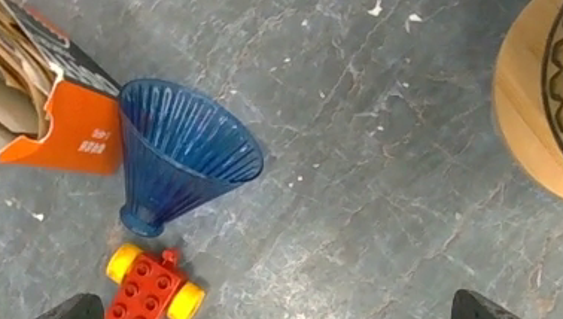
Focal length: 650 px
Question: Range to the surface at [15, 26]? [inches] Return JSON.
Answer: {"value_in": 13.2}

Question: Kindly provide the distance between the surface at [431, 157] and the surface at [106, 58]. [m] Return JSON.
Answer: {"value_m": 0.227}

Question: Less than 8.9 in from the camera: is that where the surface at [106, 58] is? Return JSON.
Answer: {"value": false}

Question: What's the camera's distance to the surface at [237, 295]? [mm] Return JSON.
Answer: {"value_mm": 425}

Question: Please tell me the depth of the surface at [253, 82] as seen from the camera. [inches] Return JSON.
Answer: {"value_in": 17.0}

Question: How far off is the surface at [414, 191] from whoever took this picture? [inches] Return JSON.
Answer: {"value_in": 16.3}

